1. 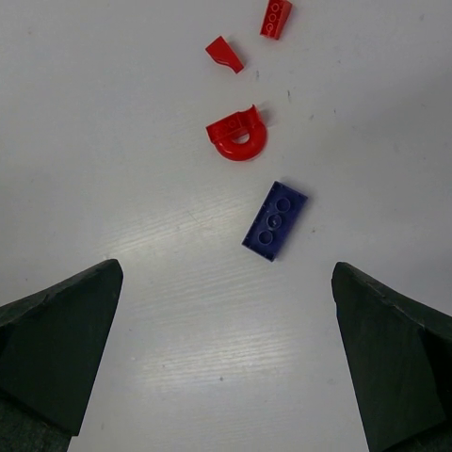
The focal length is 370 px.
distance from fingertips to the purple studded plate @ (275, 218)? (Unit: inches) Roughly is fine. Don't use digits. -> seven inches
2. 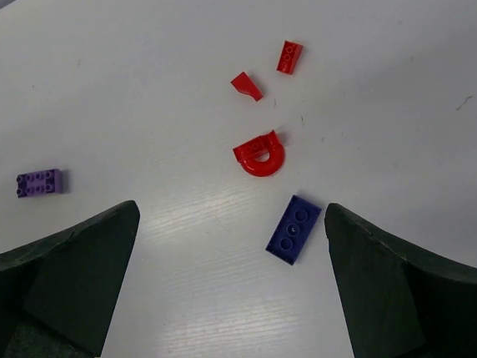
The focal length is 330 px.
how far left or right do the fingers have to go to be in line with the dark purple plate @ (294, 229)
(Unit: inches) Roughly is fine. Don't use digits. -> right by two inches
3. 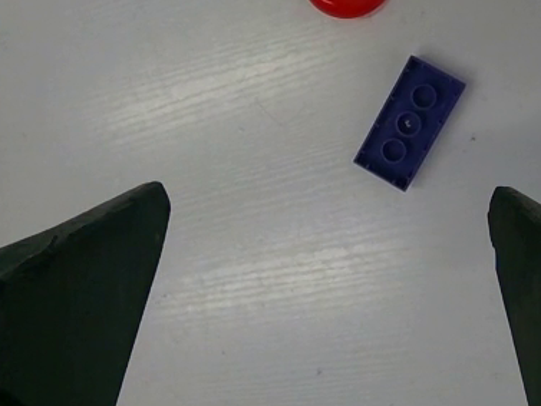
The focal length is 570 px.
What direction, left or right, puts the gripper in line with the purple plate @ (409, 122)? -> right
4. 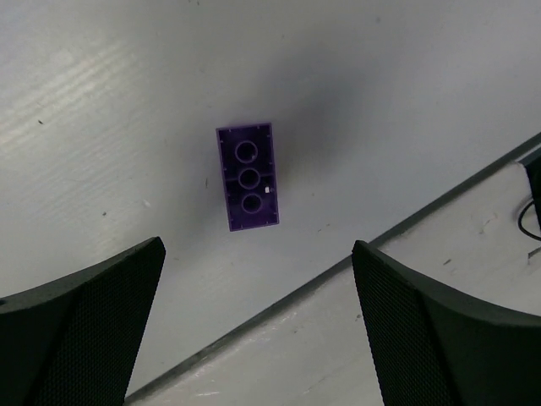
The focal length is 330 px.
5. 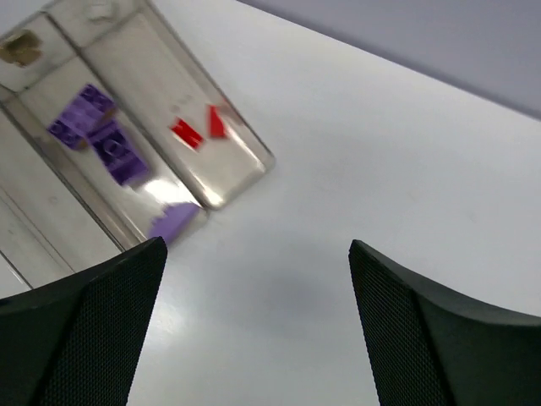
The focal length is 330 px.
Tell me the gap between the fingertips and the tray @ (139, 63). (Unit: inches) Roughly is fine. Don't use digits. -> twelve inches
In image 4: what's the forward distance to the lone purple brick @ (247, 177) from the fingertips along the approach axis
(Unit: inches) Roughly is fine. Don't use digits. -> two inches
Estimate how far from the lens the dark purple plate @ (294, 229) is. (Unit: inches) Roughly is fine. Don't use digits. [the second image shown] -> thirteen inches
